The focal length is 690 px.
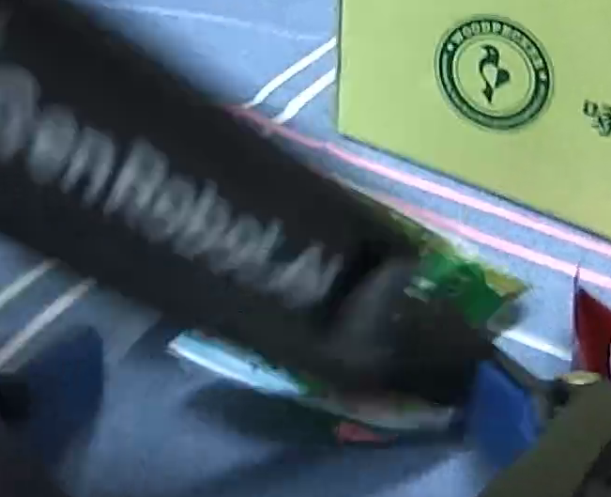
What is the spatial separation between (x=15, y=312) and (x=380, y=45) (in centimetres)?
13.1

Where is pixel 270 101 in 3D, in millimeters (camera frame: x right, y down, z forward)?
(-12, -53, 248)

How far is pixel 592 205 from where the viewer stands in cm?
19.6

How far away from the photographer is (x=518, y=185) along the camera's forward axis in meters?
0.206

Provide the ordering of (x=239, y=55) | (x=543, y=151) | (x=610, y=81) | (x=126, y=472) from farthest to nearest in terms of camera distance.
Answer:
(x=239, y=55)
(x=543, y=151)
(x=610, y=81)
(x=126, y=472)

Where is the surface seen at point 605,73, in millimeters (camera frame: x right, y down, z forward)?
(80, -45, 170)

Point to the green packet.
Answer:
(450, 281)

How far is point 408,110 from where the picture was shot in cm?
21.3

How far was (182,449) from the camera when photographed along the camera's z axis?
148 millimetres

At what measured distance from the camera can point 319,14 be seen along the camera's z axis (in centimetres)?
30.1

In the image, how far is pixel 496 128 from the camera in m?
0.200

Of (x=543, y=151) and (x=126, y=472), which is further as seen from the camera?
(x=543, y=151)

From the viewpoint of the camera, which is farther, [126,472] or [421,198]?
[421,198]

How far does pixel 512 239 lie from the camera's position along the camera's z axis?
0.200m

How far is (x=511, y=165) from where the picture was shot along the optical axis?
20.4cm

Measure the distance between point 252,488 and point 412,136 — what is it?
0.123 meters

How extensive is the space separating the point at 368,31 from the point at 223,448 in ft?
0.419

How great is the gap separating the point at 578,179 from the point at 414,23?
0.066 m
